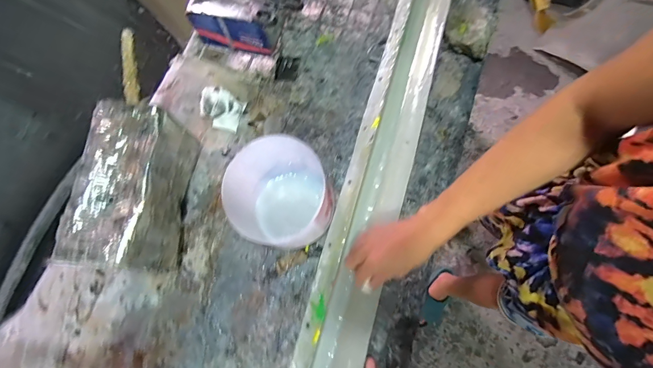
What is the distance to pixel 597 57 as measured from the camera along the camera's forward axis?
143.2 cm

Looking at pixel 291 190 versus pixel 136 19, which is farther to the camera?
pixel 136 19

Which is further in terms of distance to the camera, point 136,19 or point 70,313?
point 136,19

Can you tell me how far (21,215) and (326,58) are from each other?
124.2cm

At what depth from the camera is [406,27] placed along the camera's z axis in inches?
25.22

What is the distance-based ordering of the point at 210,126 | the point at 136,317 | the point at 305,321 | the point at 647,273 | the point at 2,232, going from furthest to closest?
the point at 2,232 → the point at 210,126 → the point at 136,317 → the point at 305,321 → the point at 647,273

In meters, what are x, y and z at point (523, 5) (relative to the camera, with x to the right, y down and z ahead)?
(1.025, -0.927, 1.699)

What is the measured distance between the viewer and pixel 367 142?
1.907 feet

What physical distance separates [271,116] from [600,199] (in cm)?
53.2

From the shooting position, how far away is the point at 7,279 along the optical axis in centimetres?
114.3

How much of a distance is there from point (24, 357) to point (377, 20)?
93.1 centimetres

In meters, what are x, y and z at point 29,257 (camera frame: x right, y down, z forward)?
(-1.086, 0.268, 1.192)

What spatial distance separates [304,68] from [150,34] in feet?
3.226

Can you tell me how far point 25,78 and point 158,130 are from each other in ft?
3.071

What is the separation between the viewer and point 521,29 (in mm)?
1688

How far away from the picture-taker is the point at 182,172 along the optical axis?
60.4cm

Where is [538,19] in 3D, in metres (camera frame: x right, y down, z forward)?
(1.060, -0.819, 1.625)

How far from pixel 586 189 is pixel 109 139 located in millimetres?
600

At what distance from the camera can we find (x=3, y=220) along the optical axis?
3.676ft

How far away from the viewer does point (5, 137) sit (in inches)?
41.91

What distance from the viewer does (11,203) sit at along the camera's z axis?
3.710 feet

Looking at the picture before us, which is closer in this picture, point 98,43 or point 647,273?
point 647,273

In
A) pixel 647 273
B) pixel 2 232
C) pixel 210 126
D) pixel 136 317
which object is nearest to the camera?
pixel 647 273
